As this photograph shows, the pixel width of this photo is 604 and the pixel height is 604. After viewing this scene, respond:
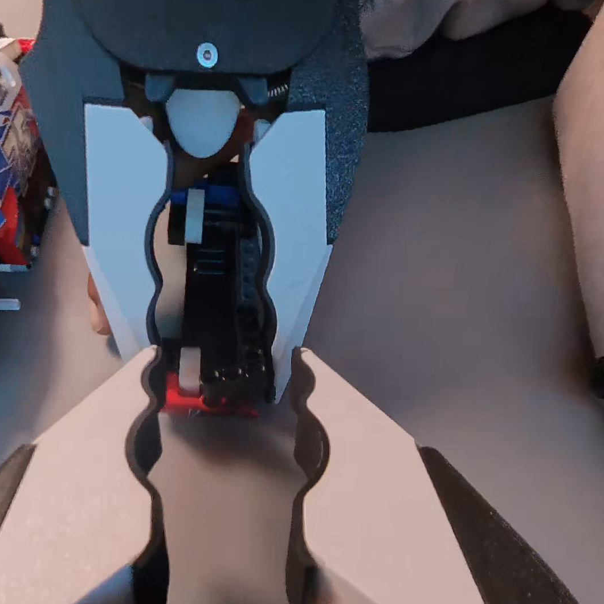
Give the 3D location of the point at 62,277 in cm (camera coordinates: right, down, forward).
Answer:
(-11.7, -1.1, 21.3)

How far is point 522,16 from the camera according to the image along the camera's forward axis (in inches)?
12.97

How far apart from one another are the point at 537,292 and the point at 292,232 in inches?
5.41

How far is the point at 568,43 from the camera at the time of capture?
332mm

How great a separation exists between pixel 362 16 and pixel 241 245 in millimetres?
129

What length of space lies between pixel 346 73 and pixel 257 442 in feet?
0.42

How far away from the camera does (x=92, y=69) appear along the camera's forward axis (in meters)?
0.14

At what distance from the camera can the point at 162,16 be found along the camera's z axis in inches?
5.53

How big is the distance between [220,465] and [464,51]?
0.27 meters

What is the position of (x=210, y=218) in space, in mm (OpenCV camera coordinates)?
(-45, -36, 223)

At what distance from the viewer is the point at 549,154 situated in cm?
30.1

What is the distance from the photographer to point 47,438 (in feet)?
0.28

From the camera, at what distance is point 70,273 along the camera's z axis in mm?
215

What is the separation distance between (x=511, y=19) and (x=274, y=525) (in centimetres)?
31.6

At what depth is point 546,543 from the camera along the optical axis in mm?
170

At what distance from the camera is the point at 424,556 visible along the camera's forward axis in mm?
69

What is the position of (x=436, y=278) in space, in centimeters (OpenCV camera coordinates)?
(6.1, -0.7, 23.9)
